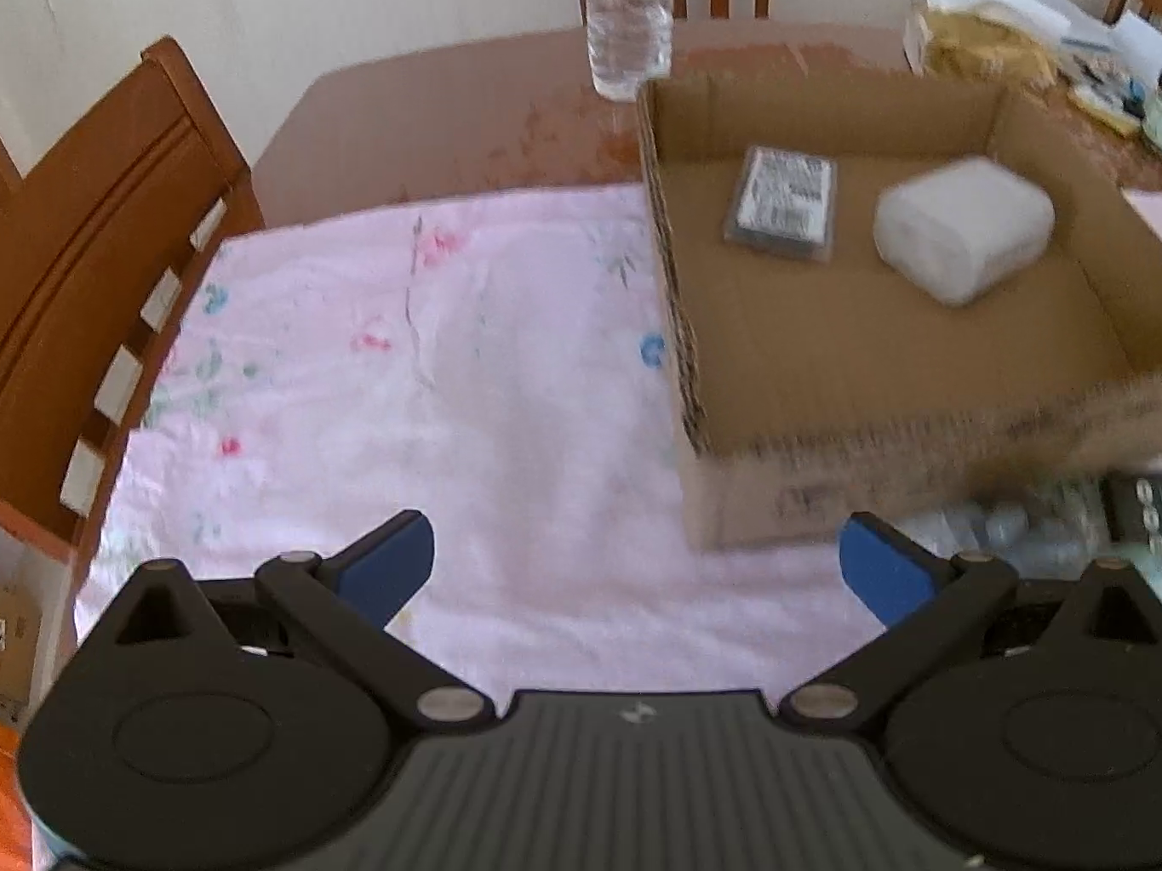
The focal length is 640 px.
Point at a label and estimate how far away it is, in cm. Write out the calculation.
Pixel: (783, 203)
Opposite edges: (746, 185), (828, 204)
Size in pixels = √((828 − 746)² + (204 − 185)²) = 84 px
True size ≈ 4.6 cm
Distance from the camera = focal length × true size / size in pixels = 640 × 4.6 / 84 = 35.0 cm
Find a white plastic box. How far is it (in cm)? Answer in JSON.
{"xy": [964, 235], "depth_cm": 26.3}
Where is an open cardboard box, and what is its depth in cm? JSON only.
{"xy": [952, 469], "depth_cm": 19.8}
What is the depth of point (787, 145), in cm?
36.8
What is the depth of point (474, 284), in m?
0.329
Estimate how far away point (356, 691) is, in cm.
5.8
